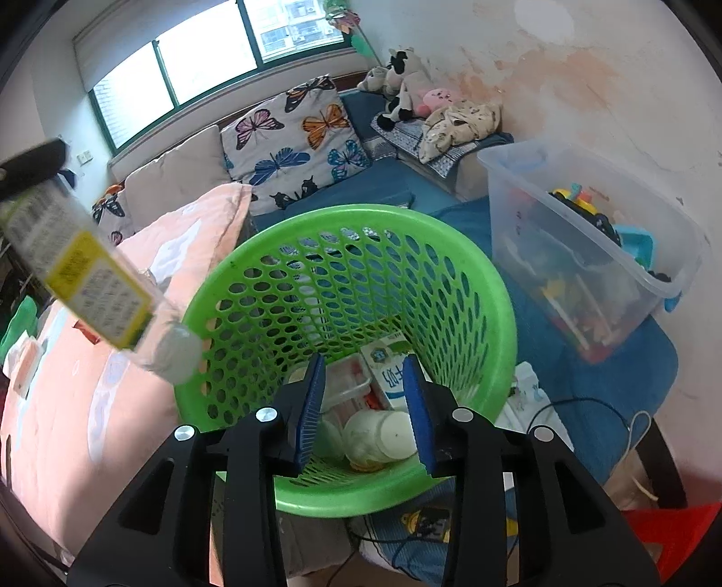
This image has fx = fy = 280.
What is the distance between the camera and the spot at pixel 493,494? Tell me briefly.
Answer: 0.045 m, roughly.
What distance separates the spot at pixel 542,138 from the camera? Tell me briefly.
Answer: It's roughly 0.568 m from the lens.
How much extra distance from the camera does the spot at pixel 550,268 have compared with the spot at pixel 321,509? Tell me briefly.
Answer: It's 0.290 m farther away.
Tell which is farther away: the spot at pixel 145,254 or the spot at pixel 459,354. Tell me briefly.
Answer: The spot at pixel 145,254 sits farther back.
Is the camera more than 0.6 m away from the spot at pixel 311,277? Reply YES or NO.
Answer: NO.
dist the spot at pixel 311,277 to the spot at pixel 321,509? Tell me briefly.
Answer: Straight line: 0.248 m.
